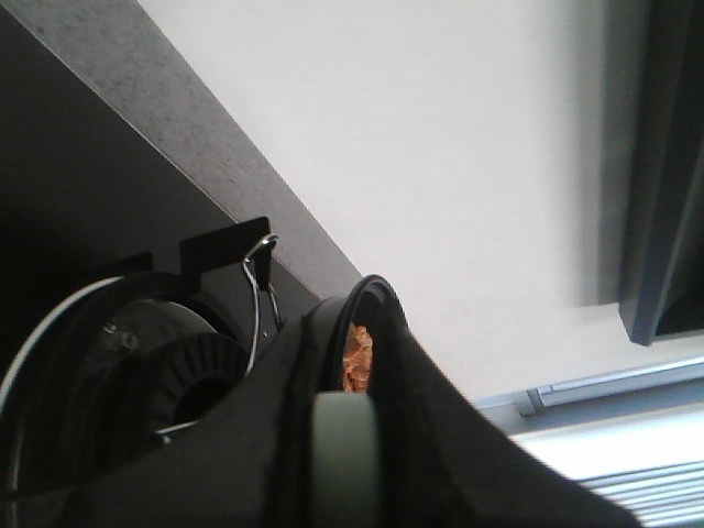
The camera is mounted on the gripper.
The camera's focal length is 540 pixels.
Operator: What distance separates the spot at 452,199 from the camera?
Robot: approx. 21.4 inches
Operator: In this picture, how far from the camera is the spot at 639,132?
Robot: approx. 17.9 inches
Operator: the spot at 307,274 further than 14 inches from cam
Robot: yes
